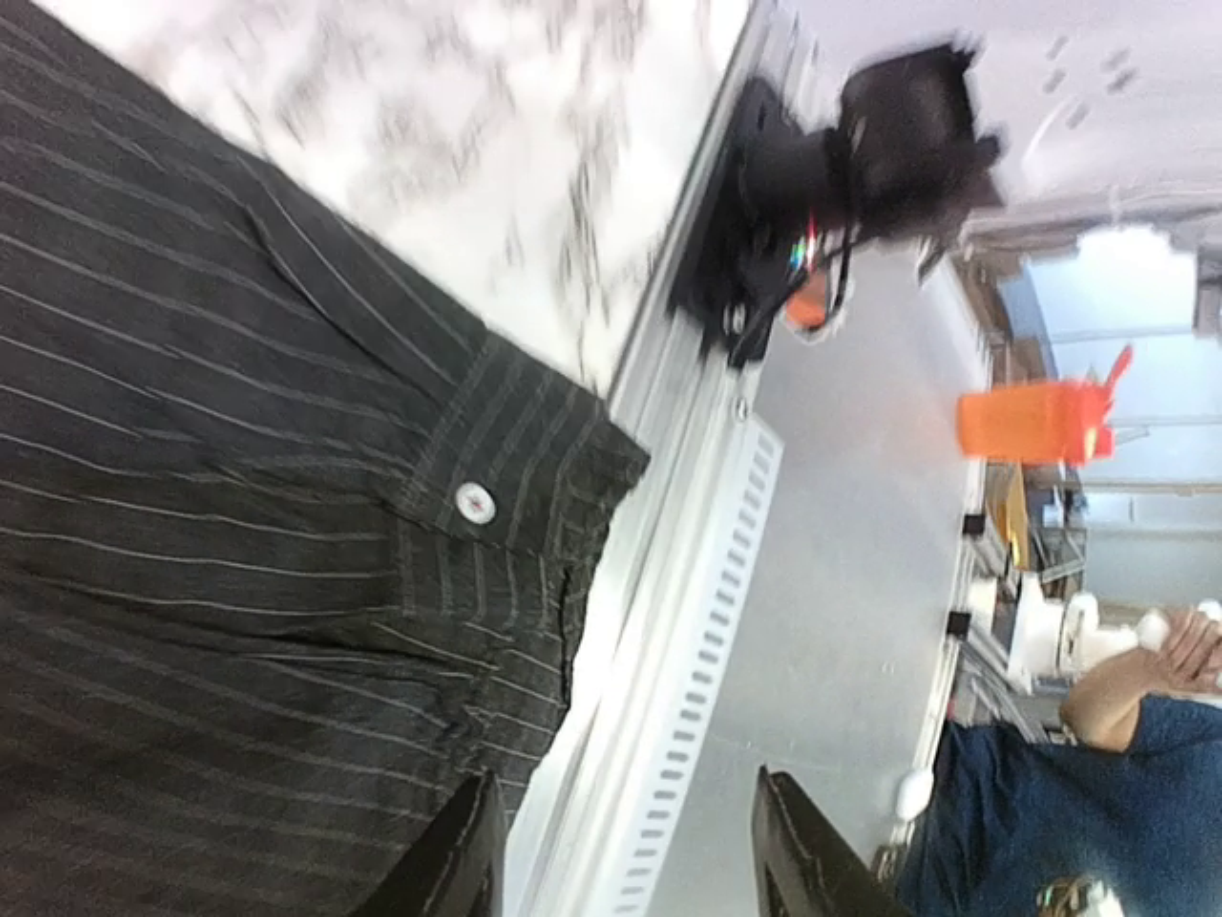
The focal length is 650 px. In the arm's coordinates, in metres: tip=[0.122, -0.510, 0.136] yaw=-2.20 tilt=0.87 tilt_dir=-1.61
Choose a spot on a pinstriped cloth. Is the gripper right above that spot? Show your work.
Pinstriped cloth: at (270, 648)
Going straight down, the gripper lands at: (353, 655)
Error right in the picture ≈ -0.026 m
Error up in the picture ≈ 0.006 m
Picture right, in the arm's axes = (cos(yaw), sin(yaw)) = (cos(-2.20), sin(-2.20)) = (-0.589, -0.808)
Picture up, in the arm's axes = (-sin(yaw), cos(yaw)) = (0.808, -0.589)
Move = error right · picture right + error up · picture up = -0.026 · (-0.589, -0.808) + 0.006 · (0.808, -0.589) = (0.020, 0.017) m
New position = tip + move = (0.122, -0.510) + (0.020, 0.017) = (0.142, -0.493) m
Length of the move = √(0.020² + 0.017²) = 0.026 m
Lined up (within 0.02 m)? 0.026 ≥ 0.02, so no
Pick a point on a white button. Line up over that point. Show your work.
White button: at (478, 505)
Going straight down, the gripper lands at: (353, 655)
Error right in the picture ≈ 0.038 m
Error up in the picture ≈ 0.044 m
Picture right, in the arm's axes = (cos(yaw), sin(yaw)) = (cos(-2.20), sin(-2.20)) = (-0.589, -0.808)
Picture up, in the arm's axes = (-sin(yaw), cos(yaw)) = (0.808, -0.589)
Move = error right · picture right + error up · picture up = 0.038 · (-0.589, -0.808) + 0.044 · (0.808, -0.589) = (0.013, -0.057) m
New position = tip + move = (0.122, -0.510) + (0.013, -0.057) = (0.135, -0.567) m
Length of the move = √(0.013² + (-0.057)²) = 0.058 m
Lined up to begin with (within 0.02 m)? 0.058 ≥ 0.02, so no
